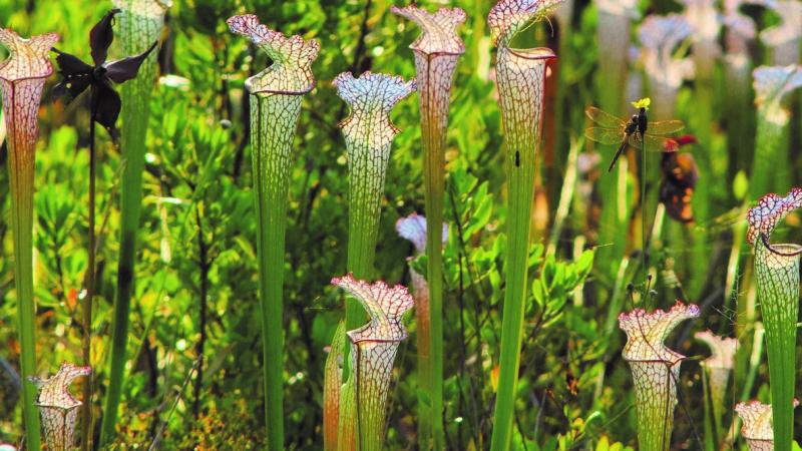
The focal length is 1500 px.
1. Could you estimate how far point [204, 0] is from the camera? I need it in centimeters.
Point [204, 0] sits about 141.8 centimeters away.
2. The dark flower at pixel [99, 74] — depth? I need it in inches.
Roughly 42.9 inches.
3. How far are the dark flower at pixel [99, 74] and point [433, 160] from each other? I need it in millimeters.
roughly 250 millimeters
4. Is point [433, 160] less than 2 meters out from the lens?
yep
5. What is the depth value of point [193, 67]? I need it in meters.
1.491 meters, roughly.
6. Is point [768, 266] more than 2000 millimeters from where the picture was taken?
nope
